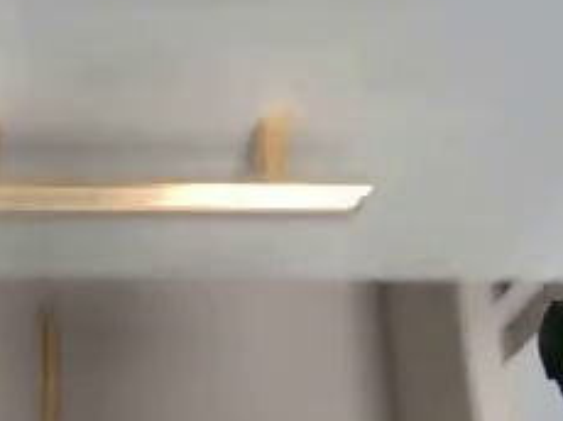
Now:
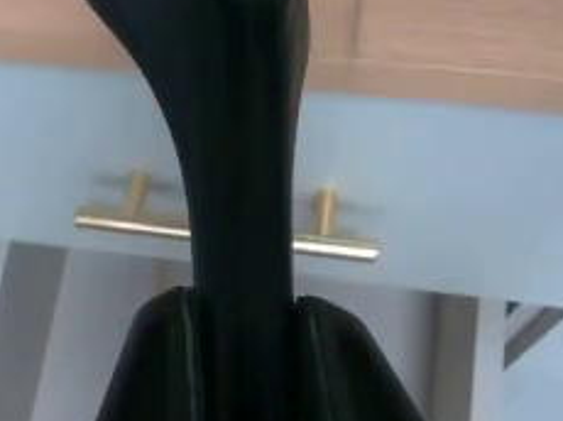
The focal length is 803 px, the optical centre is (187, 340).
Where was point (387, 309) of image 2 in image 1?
[329, 330]
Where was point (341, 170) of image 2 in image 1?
[291, 76]
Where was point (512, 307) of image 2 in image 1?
[503, 289]
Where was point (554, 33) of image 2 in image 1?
out of view
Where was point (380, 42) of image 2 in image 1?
out of view
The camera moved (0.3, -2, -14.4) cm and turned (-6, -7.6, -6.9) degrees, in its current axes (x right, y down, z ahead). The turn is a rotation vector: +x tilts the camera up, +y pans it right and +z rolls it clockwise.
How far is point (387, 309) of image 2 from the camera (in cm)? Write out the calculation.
Match in image 1: (329, 330)
Lens distortion: small
Corrected for the turn = (329, 330) rotated by (6, 7.6, 6.9) degrees = (449, 268)
Shift in x = 449 - 387 = 62 px
Pixels from centre = 449 - 187 = 262 px
Depth = (focal length * move right - pixels from centre * move ahead) / shift = (803 * 0.3 - 262 * (-14.4)) / 62 = (240.9 - (-3772.8)) / 62 = 4013.7 / 62 = 64.7 cm
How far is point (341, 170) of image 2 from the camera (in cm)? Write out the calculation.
Match in image 1: (291, 76)
Lens distortion: small
Corrected for the turn = (291, 76) rotated by (6, 7.6, 6.9) degrees = (447, -8)
Shift in y = -8 - 170 = -178 px
Pixels from centre = -8 - 340 = -348 px
Depth = (focal length * move down - pixels from centre * move ahead) / shift = (803 * (-2) - (-348) * (-14.4)) / (-178) = (-1606 - 5011.2) / (-178) = -6617.2 / (-178) = 37.2 cm
